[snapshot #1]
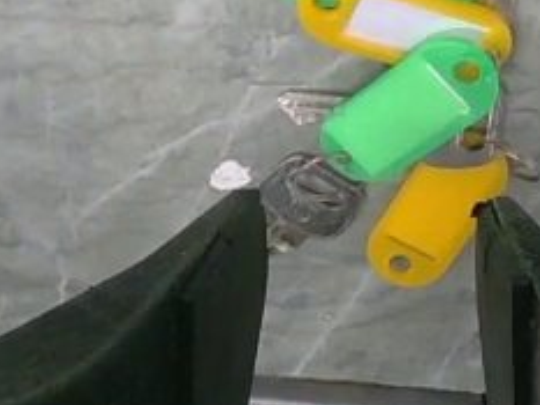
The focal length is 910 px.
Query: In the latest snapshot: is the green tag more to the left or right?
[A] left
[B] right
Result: B
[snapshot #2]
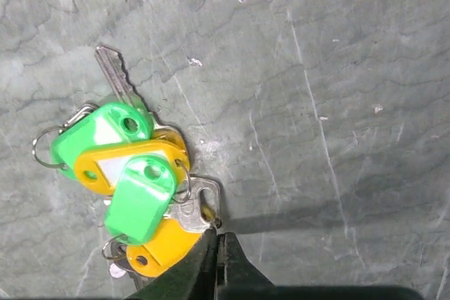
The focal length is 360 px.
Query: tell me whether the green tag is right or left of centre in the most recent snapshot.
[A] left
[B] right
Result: A
